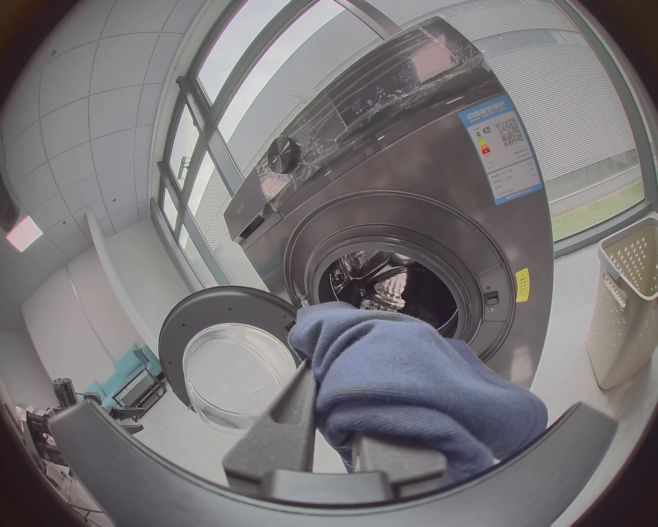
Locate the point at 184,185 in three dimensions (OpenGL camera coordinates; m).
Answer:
(-2.006, 1.067, -1.925)

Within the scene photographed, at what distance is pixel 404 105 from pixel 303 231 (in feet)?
0.799

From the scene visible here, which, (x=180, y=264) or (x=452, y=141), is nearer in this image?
(x=452, y=141)

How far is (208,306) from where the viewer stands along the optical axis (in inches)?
13.70

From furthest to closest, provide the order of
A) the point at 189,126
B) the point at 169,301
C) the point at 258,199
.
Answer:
the point at 169,301 > the point at 189,126 > the point at 258,199

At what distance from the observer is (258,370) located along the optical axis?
0.341 m

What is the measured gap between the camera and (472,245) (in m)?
0.191

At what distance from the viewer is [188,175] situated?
1.767 metres

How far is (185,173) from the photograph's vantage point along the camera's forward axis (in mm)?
1764

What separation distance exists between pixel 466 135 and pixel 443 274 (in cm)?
17.9

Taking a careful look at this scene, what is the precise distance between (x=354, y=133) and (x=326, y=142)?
0.134 feet

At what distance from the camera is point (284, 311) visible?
0.401 m

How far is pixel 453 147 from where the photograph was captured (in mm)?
148

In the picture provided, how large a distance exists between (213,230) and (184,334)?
85.16 inches

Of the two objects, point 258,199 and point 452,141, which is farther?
point 258,199

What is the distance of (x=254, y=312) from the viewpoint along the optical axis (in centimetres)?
38.1

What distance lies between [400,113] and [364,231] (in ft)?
0.543

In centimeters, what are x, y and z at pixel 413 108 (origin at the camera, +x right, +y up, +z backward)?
(9.2, 16.8, -14.5)

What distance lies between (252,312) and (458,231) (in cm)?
41.5

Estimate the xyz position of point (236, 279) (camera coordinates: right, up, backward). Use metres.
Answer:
(-1.287, -0.225, -2.303)

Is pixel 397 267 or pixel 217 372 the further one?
pixel 397 267

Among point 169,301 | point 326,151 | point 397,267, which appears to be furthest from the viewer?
point 169,301

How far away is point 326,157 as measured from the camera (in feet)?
0.721
